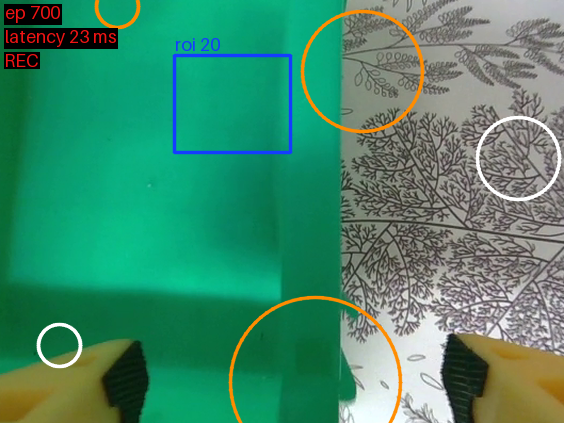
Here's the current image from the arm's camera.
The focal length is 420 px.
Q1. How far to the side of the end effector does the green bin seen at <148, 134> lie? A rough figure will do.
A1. 5 centimeters left.

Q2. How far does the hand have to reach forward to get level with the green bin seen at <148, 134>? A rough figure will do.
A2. The green bin seen at <148, 134>: 8 centimeters.

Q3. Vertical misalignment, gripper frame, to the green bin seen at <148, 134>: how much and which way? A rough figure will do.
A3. Go 3 centimeters up.

